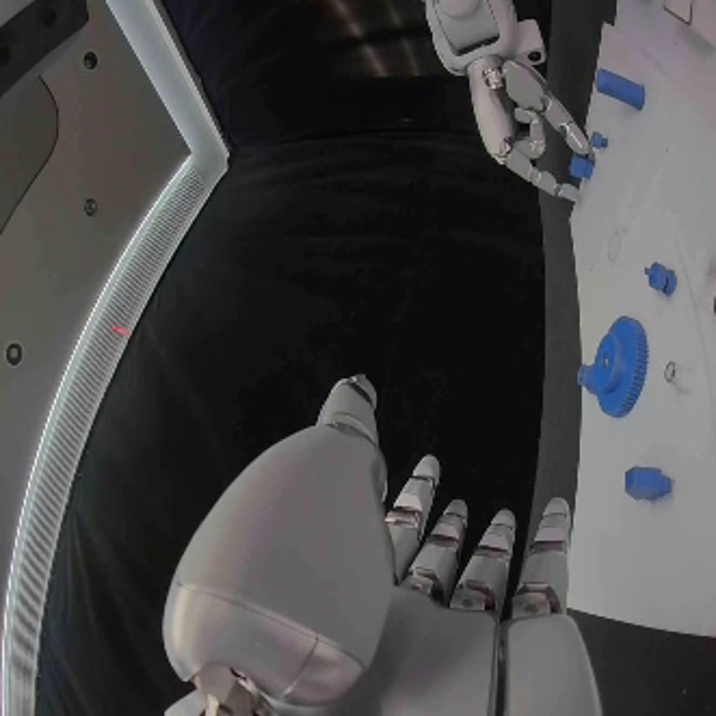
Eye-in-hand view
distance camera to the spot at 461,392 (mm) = 640
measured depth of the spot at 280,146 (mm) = 1416
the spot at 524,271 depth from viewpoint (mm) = 741
